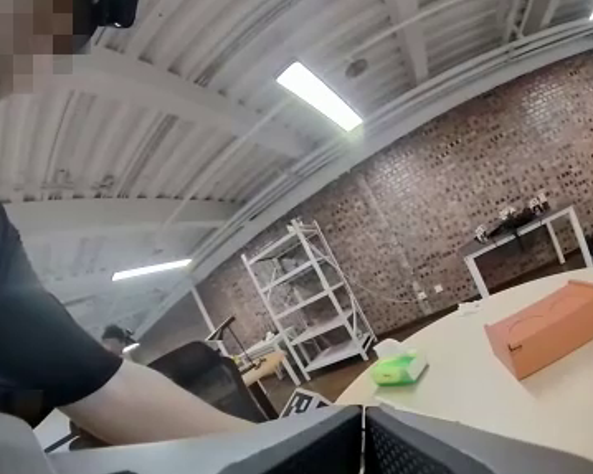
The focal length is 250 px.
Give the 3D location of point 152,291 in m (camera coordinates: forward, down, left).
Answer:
(4.953, 1.021, 2.969)

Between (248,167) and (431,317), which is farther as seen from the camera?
(248,167)

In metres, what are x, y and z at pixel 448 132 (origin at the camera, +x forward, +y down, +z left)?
(2.645, -1.367, -1.797)

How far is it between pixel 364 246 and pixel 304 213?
98.7cm

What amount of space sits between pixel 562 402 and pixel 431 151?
3176 millimetres

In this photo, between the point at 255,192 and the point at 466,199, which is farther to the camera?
the point at 255,192

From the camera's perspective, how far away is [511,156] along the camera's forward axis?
2225mm

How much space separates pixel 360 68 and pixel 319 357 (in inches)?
132.02

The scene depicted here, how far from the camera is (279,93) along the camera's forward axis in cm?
239.2

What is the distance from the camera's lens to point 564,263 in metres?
1.79

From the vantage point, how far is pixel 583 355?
0.20 metres

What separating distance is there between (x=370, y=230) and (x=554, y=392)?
304.5 centimetres

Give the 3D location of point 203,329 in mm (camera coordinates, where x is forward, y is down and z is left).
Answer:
(4726, 1734, 1859)

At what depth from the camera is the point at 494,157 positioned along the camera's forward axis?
233.9 cm

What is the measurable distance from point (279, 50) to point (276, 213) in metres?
2.23

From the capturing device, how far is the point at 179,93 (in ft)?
5.68

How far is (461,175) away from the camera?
2.56 metres

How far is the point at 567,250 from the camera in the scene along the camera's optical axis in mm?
1826

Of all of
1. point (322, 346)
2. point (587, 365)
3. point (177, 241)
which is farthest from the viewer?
point (177, 241)

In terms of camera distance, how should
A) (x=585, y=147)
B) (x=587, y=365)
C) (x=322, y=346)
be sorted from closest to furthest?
(x=587, y=365)
(x=585, y=147)
(x=322, y=346)

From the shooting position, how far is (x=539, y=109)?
2.00 m

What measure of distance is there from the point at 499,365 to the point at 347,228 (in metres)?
3.02

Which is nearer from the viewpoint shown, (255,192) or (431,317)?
(431,317)
